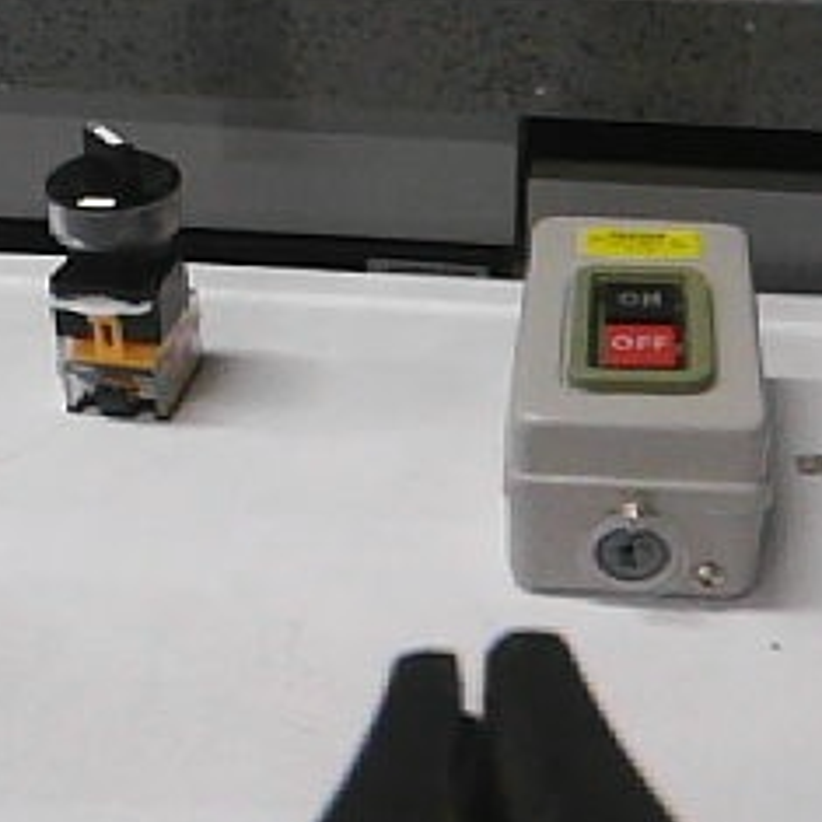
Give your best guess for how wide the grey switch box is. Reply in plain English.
The grey switch box measures 0.056 metres across.
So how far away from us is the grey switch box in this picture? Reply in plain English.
From the lens, the grey switch box is about 0.375 metres away.
